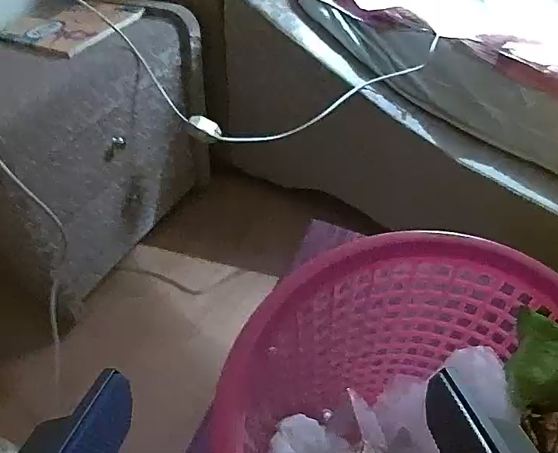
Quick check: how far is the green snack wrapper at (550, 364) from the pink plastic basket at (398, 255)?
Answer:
10.0 centimeters
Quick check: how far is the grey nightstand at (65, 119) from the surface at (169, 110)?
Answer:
22.9 centimeters
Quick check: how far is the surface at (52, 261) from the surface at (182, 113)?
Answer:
35.8 centimeters
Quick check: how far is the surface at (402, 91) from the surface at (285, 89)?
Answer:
21.0 centimeters
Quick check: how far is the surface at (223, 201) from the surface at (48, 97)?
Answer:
49.3 centimeters
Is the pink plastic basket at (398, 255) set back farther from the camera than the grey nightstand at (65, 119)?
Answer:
no
